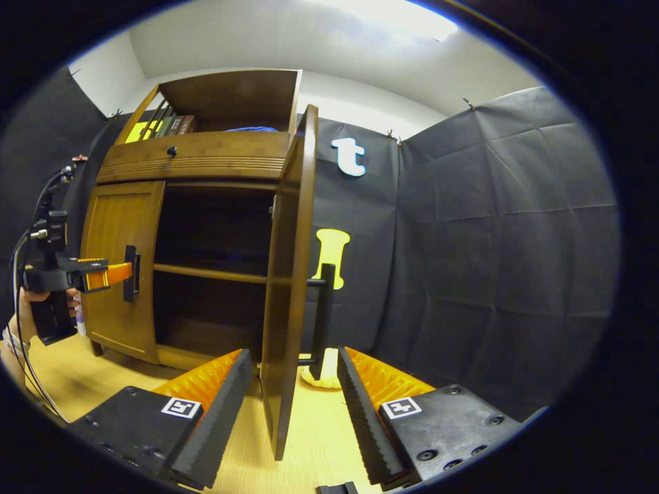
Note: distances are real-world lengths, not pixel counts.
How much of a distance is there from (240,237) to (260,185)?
13.36 inches

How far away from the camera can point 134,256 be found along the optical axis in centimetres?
33.8

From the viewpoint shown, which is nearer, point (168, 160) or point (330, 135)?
point (168, 160)

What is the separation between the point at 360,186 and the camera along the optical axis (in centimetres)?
114.6

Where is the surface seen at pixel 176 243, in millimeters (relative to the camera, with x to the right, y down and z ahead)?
(-551, -19, 657)

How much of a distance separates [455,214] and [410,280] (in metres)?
0.411

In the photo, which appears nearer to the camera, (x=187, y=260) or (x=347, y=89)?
(x=187, y=260)

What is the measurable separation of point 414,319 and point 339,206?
728mm

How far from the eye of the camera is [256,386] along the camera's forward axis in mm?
485

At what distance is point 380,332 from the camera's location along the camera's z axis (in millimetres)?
1118

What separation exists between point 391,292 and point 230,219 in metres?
0.882

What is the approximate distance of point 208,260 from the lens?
68.6cm

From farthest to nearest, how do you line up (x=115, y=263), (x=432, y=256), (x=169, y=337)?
1. (x=432, y=256)
2. (x=169, y=337)
3. (x=115, y=263)

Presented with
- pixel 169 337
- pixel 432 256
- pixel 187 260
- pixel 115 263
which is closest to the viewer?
pixel 115 263

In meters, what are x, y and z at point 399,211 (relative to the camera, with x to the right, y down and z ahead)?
(0.396, -0.223, 1.183)

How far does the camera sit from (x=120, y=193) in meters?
0.353

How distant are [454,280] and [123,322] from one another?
1114 millimetres

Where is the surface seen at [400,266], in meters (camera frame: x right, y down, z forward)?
(0.373, 0.112, 1.103)

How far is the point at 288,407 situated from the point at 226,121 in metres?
1.151

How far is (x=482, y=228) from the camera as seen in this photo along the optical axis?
0.701m

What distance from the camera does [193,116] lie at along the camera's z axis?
0.651 meters

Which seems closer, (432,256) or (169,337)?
(169,337)

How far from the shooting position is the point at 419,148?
41.99 inches
